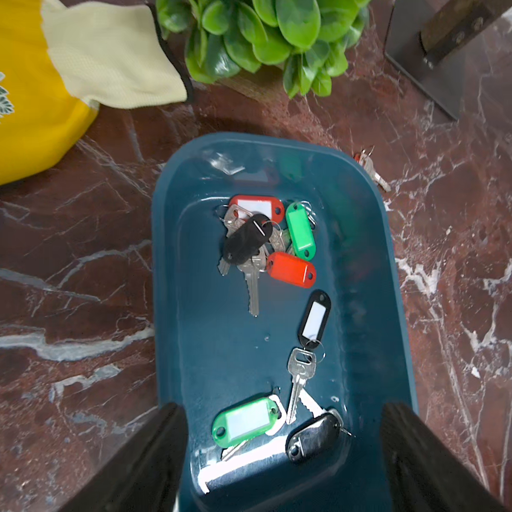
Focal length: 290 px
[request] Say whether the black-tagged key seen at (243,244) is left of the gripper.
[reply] Yes.
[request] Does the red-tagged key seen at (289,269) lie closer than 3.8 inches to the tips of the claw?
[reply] No.
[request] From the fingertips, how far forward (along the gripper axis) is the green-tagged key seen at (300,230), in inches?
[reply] 7 inches along the approach axis.
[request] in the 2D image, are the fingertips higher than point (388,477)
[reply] Yes.
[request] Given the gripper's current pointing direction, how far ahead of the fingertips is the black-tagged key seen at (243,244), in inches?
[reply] Roughly 6 inches.
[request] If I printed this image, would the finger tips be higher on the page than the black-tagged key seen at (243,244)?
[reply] No.
